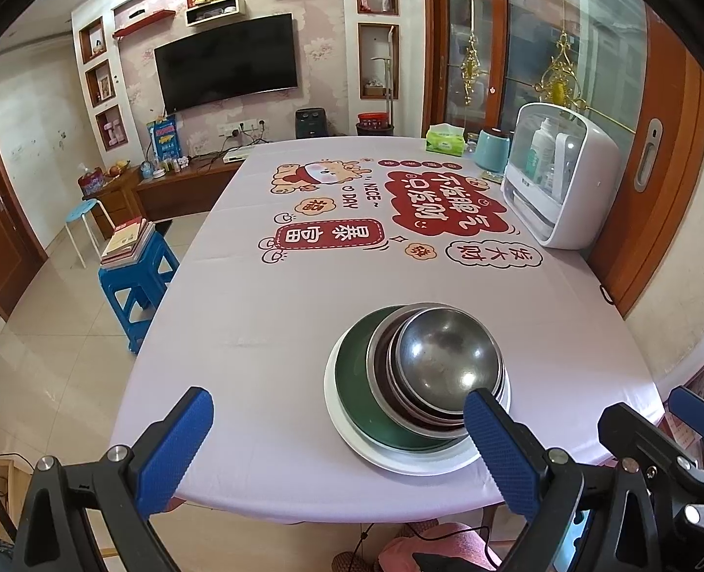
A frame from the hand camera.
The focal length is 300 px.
The picture puts the green plate near (362,390) at a depth of 29cm.
The blue pot near (491,150) is at a depth of 81cm.
Measured point to point, the green plate near (362,390) and the white plate near (435,465) are 11cm apart.
The spot at (301,264) lies at a distance from the green tissue box near (445,140) of about 74cm.
Seen from the camera, of the lilac cloth near (288,316) and the white plate near (435,465) the further one is the lilac cloth.
The camera's distance to the spot at (325,520) comes out to 24cm.
